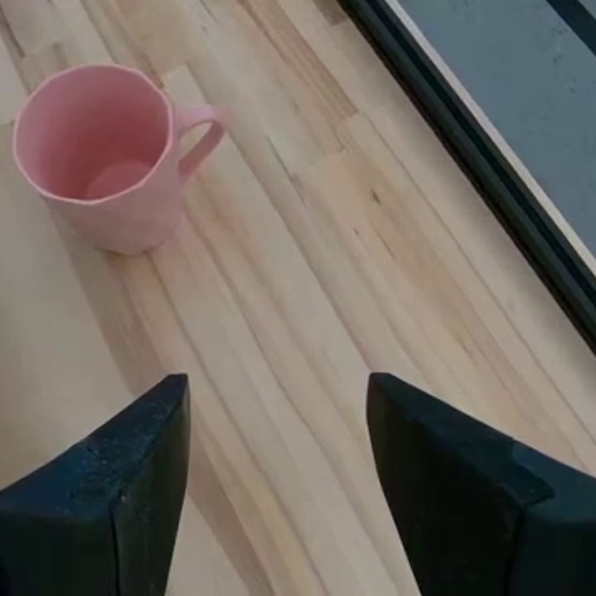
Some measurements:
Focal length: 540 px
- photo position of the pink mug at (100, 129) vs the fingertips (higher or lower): higher
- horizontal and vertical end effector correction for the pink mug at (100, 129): 0.095 metres to the left, then 0.039 metres up
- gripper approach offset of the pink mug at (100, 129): 0.266 metres
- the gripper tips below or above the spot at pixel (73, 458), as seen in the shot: above
